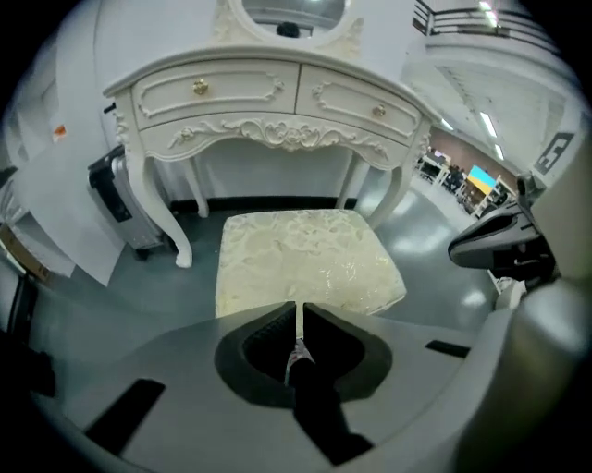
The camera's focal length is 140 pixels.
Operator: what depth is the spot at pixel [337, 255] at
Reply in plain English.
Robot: The spot at pixel [337, 255] has a depth from the camera of 0.250 m.
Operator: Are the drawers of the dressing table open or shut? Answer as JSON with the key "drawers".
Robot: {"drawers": "shut"}
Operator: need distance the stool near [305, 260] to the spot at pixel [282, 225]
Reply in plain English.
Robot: The distance of the stool near [305, 260] from the spot at pixel [282, 225] is about 0.087 m.
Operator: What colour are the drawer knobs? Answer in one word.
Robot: Gold
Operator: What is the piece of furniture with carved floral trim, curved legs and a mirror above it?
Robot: A dressing table
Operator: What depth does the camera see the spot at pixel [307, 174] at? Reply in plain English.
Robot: The range from the camera to the spot at pixel [307, 174] is 0.820 m.
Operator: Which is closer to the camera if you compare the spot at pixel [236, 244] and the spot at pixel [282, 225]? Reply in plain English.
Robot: When the spot at pixel [236, 244] and the spot at pixel [282, 225] are compared by distance to the camera, the closer is the spot at pixel [236, 244].
